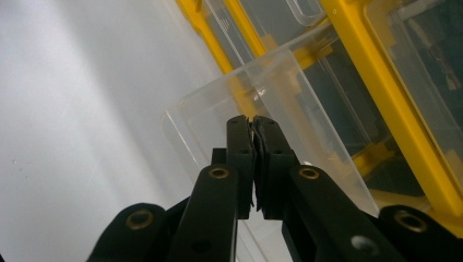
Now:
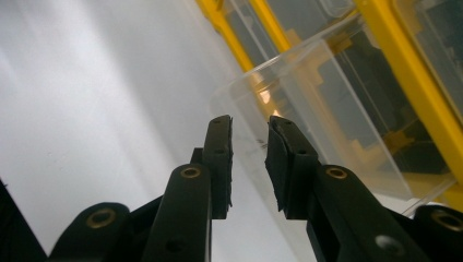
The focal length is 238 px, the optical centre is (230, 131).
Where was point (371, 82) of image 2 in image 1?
[353, 91]
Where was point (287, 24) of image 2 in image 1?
[263, 29]
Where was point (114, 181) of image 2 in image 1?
[84, 190]
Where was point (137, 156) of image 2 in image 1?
[110, 164]
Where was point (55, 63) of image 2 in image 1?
[21, 65]
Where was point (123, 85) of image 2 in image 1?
[97, 89]
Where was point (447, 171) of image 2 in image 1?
[422, 194]
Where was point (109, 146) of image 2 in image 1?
[80, 153]
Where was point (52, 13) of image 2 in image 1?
[19, 11]
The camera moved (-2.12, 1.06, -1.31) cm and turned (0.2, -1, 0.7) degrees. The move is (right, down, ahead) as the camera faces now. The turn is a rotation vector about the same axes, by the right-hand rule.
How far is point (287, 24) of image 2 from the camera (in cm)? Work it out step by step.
Same point in image 1: (263, 29)
Lens distortion: small
Corrected for the turn = (263, 29) rotated by (-0.2, 1, -0.7) degrees = (266, 29)
Disparity in x = 266 - 287 = -21 px
Pixels from centre = 266 - 230 = 36 px
Depth = (focal length * move right - pixels from centre * move ahead) / disparity = (238 * (-2.12) - 36 * (-1.31)) / (-21) = (-504.56 - (-47.16)) / (-21) = -457.4 / (-21) = 21.8 cm
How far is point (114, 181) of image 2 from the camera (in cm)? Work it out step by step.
Same point in image 1: (84, 190)
Lens distortion: small
Corrected for the turn = (84, 190) rotated by (-0.2, 1, -0.7) degrees = (90, 192)
Disparity in x = 90 - 114 = -24 px
Pixels from centre = 90 - 230 = -140 px
Depth = (focal length * move right - pixels from centre * move ahead) / disparity = (238 * (-2.12) - (-140) * (-1.31)) / (-24) = (-504.56 - 183.4) / (-24) = -687.96 / (-24) = 28.7 cm
